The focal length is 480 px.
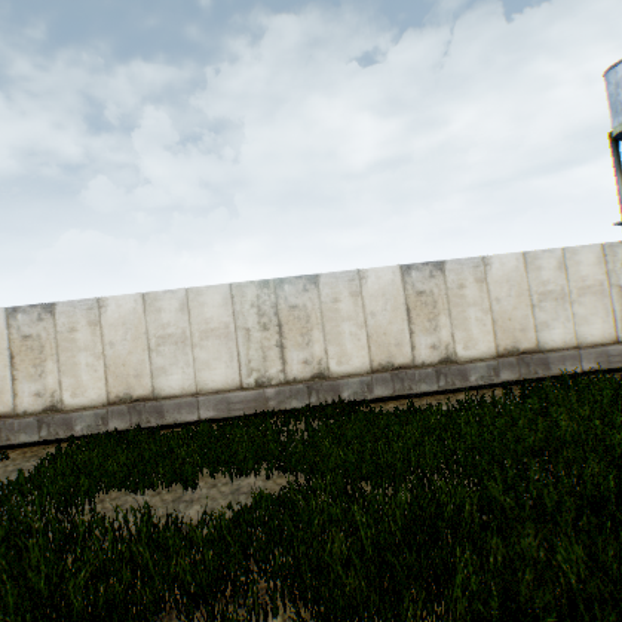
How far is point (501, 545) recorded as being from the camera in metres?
5.50

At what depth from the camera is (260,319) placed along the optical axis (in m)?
13.3

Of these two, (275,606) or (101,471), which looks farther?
(101,471)

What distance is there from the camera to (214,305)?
1304cm

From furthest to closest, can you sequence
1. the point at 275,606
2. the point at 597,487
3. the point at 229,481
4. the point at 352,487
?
the point at 229,481 → the point at 352,487 → the point at 597,487 → the point at 275,606

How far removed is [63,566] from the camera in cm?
526

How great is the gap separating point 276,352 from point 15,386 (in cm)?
711

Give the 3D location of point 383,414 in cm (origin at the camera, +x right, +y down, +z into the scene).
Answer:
(163, 240, 1164)

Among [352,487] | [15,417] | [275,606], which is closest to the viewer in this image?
[275,606]

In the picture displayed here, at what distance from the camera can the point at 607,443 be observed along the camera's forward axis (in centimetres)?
842

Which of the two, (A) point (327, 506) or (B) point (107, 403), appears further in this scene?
(B) point (107, 403)

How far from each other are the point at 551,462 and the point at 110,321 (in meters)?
10.4

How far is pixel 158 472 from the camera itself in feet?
30.2

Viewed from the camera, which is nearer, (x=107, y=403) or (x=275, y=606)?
(x=275, y=606)

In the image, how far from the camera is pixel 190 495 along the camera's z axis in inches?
330

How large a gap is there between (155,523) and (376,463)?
149 inches

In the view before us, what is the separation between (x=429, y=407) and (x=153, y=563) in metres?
7.90

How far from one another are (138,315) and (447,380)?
8859 mm

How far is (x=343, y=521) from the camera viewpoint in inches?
256

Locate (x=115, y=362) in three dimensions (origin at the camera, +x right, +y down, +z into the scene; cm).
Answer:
(-538, 142, 1259)

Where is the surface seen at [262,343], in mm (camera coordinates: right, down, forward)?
(-1421, 890, 13288)

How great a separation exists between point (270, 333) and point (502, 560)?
8624 mm

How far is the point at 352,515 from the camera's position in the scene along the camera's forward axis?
6.41 m
